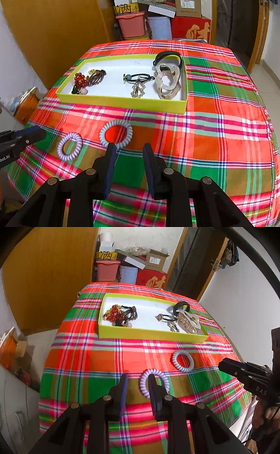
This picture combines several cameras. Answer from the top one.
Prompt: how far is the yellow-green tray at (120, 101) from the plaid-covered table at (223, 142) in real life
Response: Roughly 18.7 cm

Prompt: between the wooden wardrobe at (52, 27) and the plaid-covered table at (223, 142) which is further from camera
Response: The wooden wardrobe

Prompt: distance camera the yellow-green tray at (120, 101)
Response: Roughly 22.1 cm

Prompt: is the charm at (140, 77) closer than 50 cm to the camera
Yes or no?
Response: Yes

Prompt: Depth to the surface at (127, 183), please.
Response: Roughly 15.5 cm

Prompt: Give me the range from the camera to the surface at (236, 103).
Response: Roughly 21.1 cm

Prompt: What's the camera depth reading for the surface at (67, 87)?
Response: Roughly 28.7 cm

